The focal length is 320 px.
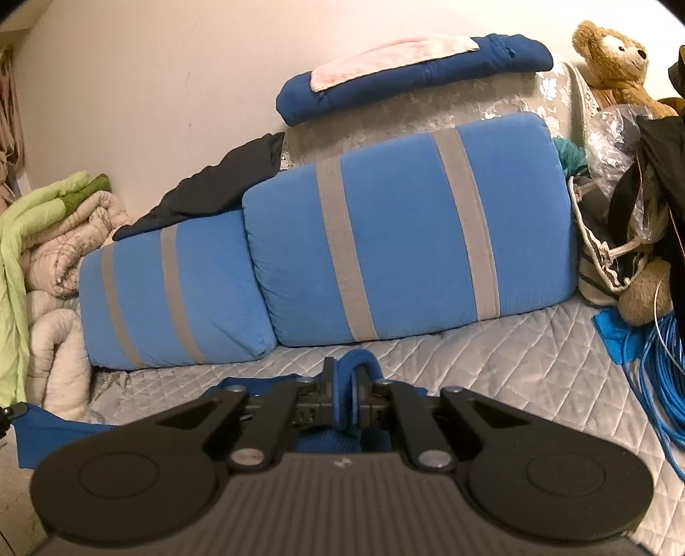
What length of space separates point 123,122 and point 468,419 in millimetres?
1163

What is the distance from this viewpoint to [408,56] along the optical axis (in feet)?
1.429

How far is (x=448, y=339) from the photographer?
1.597 feet

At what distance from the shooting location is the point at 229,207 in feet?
1.937

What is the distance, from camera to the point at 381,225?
485 millimetres

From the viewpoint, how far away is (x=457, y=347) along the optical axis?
460mm

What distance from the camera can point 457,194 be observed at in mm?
445

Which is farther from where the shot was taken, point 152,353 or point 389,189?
point 152,353

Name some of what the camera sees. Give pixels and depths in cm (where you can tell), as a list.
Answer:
- bed (492,364): 40.6 cm
- dark garment (214,188): 61.1 cm
- blue cable (659,377)
- teddy bear (612,56)

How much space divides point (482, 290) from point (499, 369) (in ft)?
0.435

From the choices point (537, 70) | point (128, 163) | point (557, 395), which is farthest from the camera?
point (128, 163)

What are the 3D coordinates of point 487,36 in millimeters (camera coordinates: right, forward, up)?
(267, 396, 461)

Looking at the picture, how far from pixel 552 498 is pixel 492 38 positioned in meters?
0.642

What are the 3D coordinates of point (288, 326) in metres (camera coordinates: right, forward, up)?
(-0.094, 0.583, -0.063)

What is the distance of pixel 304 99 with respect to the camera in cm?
48.8

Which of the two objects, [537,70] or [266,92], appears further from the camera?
[266,92]

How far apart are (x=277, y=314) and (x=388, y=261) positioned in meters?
0.227

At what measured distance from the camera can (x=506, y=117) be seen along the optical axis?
1.378 feet
